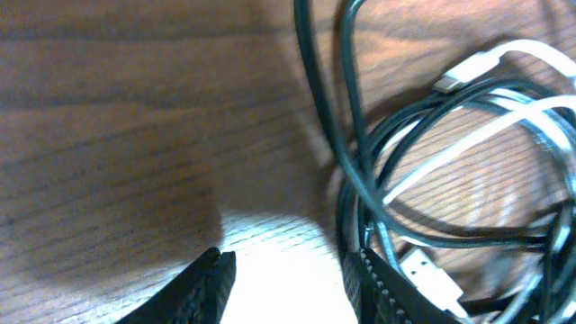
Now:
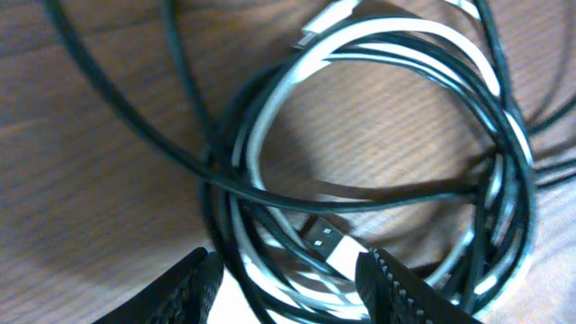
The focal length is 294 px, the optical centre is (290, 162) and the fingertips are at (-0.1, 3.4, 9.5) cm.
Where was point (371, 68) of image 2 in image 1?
[490, 119]
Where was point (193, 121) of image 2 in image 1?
[320, 140]
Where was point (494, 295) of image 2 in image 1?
out of view
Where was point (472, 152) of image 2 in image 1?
[539, 206]
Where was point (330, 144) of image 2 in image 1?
[435, 180]
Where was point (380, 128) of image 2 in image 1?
[476, 173]
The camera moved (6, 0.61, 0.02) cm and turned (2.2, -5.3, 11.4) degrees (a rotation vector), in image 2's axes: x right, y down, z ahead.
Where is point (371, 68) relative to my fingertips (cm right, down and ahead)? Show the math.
In image 1: (490, 119)
Lens distortion: small
Corrected for the turn = (490, 119) rotated by (-2.2, 5.3, -11.4) degrees = (518, 84)
Parallax in x = 518 - 371 = 147 px
Pixels from centre = 518 - 290 = 228 px
Depth = (focal length · move right - pixels from centre · move ahead) / parallax = (294 · 6 - 228 · 0.02) / 147 = (1764 - 4.56) / 147 = 1759.44 / 147 = 12.0 cm
Right of the camera = (x - centre x) · depth / focal length = (371 - 290) · 12.0 / 294 = 3.3 cm
Down from the camera = (y - centre y) · depth / focal length = (68 - 162) · 12.0 / 294 = -3.8 cm
Offset = (right, down, depth) - fingertips = (3.3, -3.8, 12.0) - (-0.1, 3.4, 9.5) = (3.4, -7.2, 2.5) cm
Between the fingers? no
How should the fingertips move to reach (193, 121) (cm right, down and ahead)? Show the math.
In image 1: (320, 140)
Lens distortion: small
Corrected for the turn = (320, 140) rotated by (-2.2, 5.3, -11.4) degrees = (344, 143)
Parallax in x = 344 - 193 = 151 px
Pixels from centre = 344 - 290 = 54 px
Depth = (focal length · move right - pixels from centre · move ahead) / parallax = (294 · 6 - 54 · 0.02) / 151 = (1764 - 1.08) / 151 = 1762.92 / 151 = 11.7 cm
Right of the camera = (x - centre x) · depth / focal length = (193 - 290) · 11.7 / 294 = -3.9 cm
Down from the camera = (y - centre y) · depth / focal length = (121 - 162) · 11.7 / 294 = -1.6 cm
Offset = (right, down, depth) - fingertips = (-3.9, -1.6, 11.7) - (-0.1, 3.4, 9.5) = (-3.8, -5.0, 2.2) cm
Between the fingers? no
